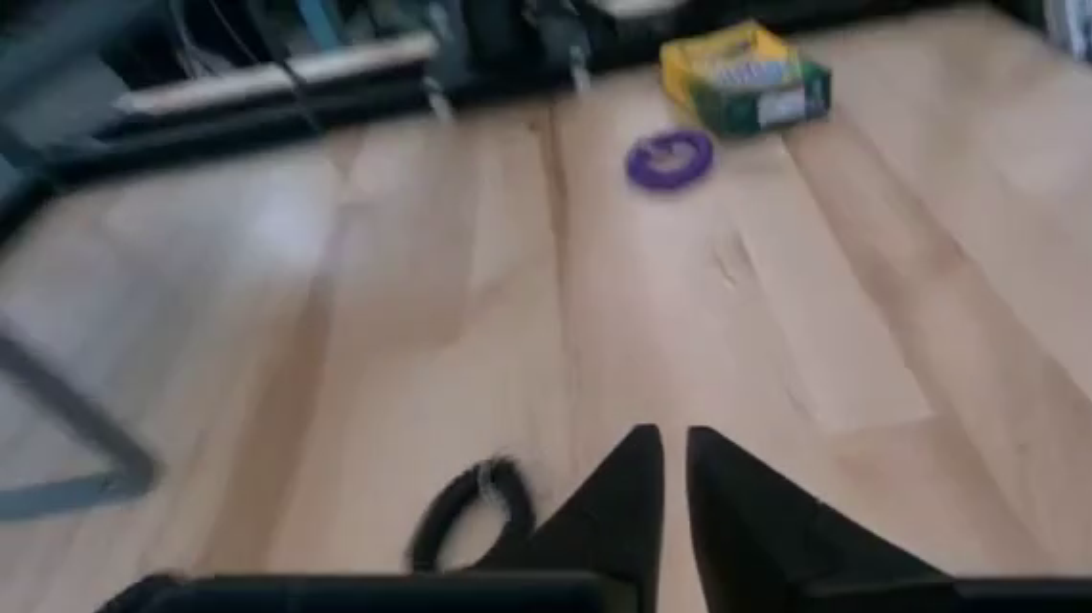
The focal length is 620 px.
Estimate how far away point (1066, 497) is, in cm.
19.2
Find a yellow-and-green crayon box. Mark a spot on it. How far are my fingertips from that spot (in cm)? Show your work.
Where the fingertips would meet: at (675, 459), depth: about 11.0 cm
Yellow-and-green crayon box: at (742, 79), depth: about 37.3 cm
Ahead = object depth - fingertip depth = 37.3 - 11.0 = 26.3 cm
Right of the fingertips: about 6.5 cm
Down from the fingertips: about -18.3 cm
Total distance = sqrt(ahead^2 + right^2 + down^2) = sqrt(26.3^2 + 6.5^2 + (-18.3)^2) = 32.7 cm
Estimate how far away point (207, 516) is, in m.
0.24
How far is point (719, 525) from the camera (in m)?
0.08
